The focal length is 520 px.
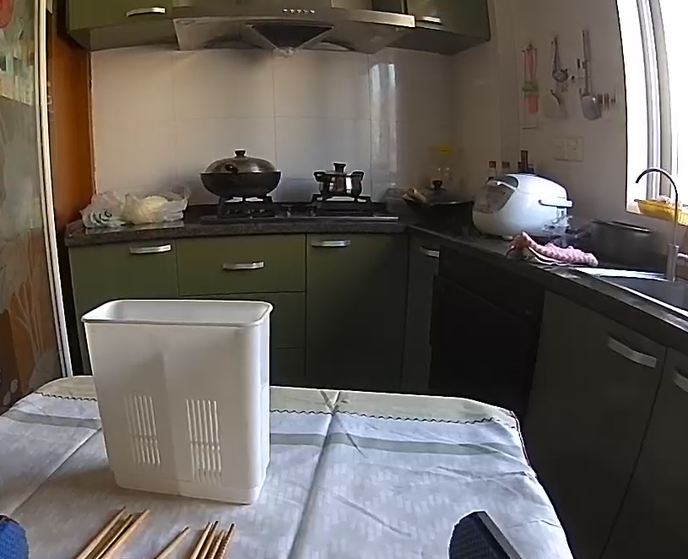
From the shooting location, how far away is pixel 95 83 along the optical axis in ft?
6.860

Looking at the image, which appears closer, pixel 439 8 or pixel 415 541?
pixel 415 541

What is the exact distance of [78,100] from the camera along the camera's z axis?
198.7 centimetres

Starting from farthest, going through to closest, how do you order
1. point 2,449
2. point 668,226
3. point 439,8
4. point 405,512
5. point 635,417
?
point 439,8 > point 668,226 > point 635,417 > point 2,449 > point 405,512

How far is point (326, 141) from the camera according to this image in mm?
2389

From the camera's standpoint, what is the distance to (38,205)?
1.492 meters

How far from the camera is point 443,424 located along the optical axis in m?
0.552

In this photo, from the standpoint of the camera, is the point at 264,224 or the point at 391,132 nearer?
the point at 264,224

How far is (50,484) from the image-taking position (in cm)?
38.8

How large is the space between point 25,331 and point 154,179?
3.605 feet

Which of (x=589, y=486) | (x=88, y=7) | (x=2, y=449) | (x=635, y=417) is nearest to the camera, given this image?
(x=2, y=449)

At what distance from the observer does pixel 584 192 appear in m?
1.735

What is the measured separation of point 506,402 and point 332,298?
2.827 feet

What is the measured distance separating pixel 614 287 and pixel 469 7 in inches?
62.95

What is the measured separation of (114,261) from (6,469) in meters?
1.449

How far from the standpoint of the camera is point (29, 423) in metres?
0.496

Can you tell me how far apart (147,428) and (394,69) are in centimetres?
238.2

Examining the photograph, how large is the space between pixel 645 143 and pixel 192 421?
5.631 ft

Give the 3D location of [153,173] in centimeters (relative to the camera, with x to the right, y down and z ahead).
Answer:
(-83.4, -50.3, 221.8)

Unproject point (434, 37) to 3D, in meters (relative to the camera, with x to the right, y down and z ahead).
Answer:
(0.448, -1.096, 2.157)

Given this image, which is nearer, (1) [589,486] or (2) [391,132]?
(1) [589,486]

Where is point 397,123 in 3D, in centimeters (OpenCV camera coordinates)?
(27.9, -76.0, 246.2)

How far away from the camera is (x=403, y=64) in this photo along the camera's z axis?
2425 millimetres
